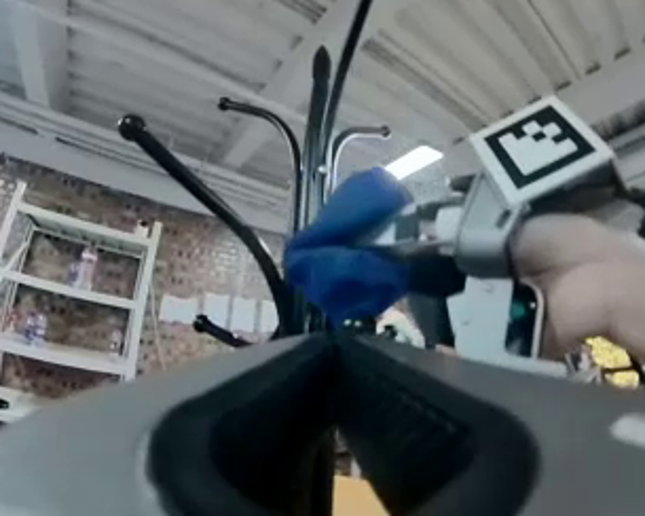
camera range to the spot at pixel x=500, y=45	4.8 feet
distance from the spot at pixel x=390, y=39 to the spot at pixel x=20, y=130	9.4 feet
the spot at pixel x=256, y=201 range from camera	9.4 feet
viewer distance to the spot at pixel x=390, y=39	4.9 feet
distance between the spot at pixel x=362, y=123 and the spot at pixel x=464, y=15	3.7 feet
